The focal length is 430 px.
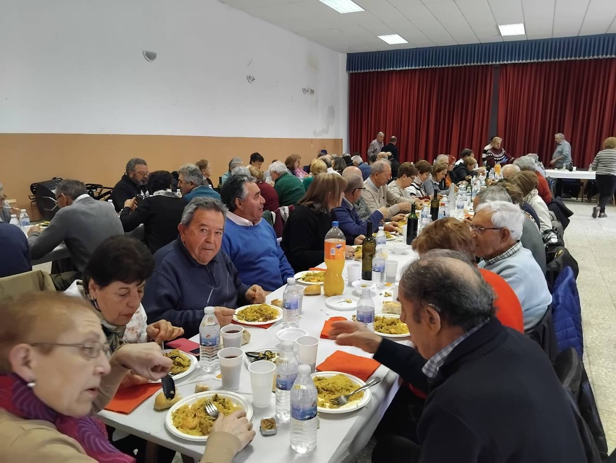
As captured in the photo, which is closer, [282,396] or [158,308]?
[282,396]

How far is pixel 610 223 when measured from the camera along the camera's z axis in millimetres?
8039

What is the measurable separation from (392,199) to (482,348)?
4437 mm

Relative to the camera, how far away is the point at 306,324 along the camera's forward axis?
201 cm

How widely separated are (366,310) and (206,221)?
2.90ft

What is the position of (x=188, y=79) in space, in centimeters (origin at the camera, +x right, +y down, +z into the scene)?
(-205, -262, 748)

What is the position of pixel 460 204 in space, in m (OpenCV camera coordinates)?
(1.90, -0.34, 5.41)

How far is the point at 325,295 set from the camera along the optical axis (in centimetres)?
239

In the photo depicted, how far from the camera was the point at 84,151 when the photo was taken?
19.7 feet

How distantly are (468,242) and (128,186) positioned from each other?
460 cm

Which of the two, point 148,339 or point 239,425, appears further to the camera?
point 148,339

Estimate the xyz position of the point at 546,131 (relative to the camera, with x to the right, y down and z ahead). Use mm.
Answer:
(6168, -2572, 11211)

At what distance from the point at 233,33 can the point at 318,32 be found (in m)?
2.44

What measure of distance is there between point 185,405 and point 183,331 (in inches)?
19.4

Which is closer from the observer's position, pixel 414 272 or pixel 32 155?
pixel 414 272

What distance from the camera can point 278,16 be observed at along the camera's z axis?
344 inches

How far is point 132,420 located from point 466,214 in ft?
14.2

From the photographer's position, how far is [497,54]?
11086mm

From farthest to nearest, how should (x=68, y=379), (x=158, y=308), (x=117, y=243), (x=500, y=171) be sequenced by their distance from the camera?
(x=500, y=171) → (x=158, y=308) → (x=117, y=243) → (x=68, y=379)

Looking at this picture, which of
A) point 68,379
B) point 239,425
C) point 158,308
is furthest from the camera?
point 158,308

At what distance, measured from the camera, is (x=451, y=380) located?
1062 millimetres

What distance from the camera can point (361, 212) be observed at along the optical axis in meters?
4.53

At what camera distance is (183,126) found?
7.51 metres
